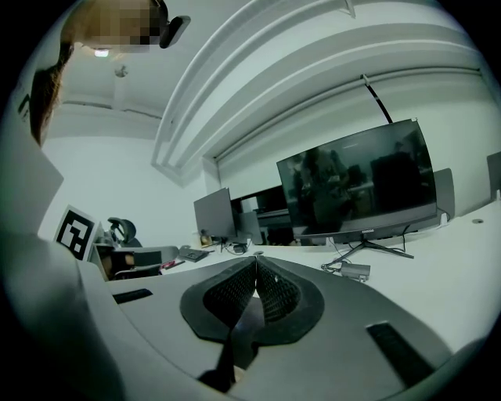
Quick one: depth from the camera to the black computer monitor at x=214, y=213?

Approx. 920mm.

